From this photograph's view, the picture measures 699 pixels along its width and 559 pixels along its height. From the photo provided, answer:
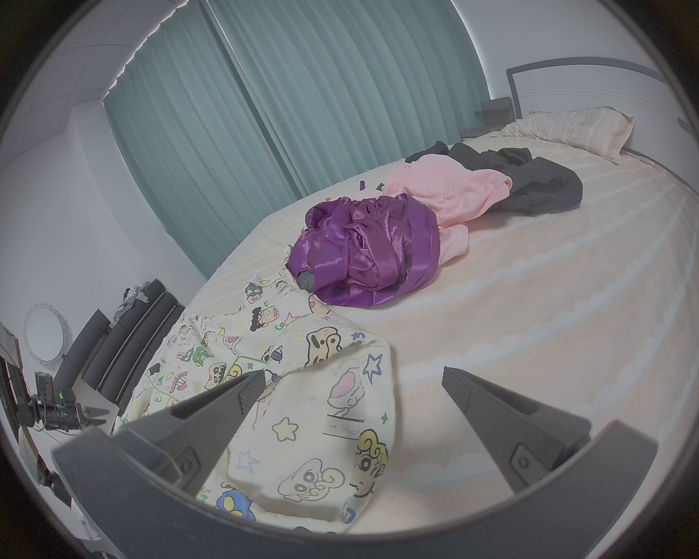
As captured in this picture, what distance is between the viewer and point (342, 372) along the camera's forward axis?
0.521ft

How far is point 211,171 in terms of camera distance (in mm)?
1249

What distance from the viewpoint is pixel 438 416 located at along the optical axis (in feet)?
0.333

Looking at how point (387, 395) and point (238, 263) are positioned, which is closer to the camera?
point (387, 395)

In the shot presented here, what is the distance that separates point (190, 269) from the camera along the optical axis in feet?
5.637

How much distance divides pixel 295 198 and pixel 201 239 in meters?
1.158

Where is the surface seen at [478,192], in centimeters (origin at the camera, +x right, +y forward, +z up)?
(16.9, 20.3, 11.4)

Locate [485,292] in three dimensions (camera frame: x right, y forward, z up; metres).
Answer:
(0.135, 0.162, -0.013)

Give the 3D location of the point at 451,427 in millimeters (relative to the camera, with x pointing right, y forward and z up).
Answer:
(66, 92, -95)

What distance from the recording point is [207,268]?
6.058ft

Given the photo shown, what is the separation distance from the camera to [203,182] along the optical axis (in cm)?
130.1

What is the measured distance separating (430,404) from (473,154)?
39.7 centimetres

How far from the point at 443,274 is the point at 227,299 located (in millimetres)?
447

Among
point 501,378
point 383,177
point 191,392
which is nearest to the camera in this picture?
point 501,378

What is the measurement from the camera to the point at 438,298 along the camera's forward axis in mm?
183

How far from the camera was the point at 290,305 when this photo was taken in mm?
233

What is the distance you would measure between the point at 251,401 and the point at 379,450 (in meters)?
0.086

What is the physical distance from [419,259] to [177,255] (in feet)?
7.859

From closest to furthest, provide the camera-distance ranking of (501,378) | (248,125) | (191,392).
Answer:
(501,378)
(191,392)
(248,125)

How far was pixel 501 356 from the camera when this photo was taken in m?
0.110

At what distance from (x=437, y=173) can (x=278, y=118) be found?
1412mm

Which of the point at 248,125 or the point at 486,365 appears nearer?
the point at 486,365

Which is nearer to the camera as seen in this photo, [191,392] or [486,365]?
[486,365]
